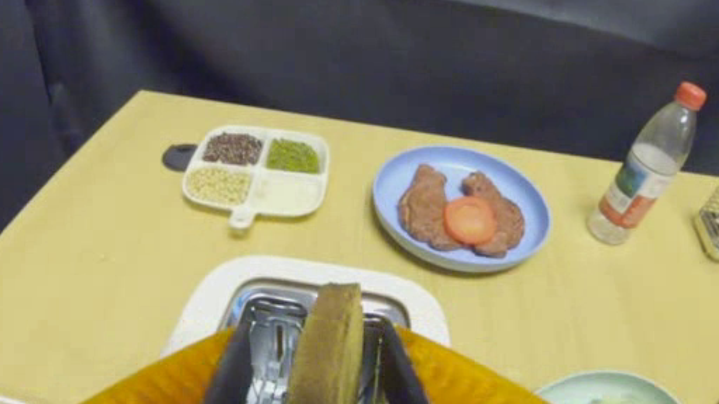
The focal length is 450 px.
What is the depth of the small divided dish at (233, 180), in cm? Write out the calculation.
Physical size ≈ 15.8 cm
Opposite edges: (185, 170), (326, 188)
Size in pixels = sqrt((326 - 185)^2 + (188 - 170)^2) = 142 px
Distance from the camera = focal length * physical size / size in pixels = 450 * 15.8 / 142 = 50.1 cm
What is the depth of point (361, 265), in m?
0.417
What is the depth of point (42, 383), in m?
0.240
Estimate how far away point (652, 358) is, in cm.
31.0
